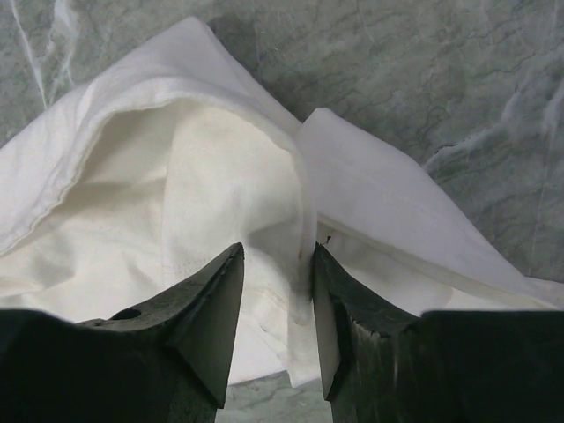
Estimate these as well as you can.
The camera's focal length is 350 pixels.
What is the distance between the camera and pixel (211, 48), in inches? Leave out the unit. 5.2
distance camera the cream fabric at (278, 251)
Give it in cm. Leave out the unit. 15.4
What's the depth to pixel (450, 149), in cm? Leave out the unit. 14.8
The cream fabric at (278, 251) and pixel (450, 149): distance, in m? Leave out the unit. 0.087
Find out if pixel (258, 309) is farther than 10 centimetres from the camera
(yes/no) Yes
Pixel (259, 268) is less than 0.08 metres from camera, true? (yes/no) No
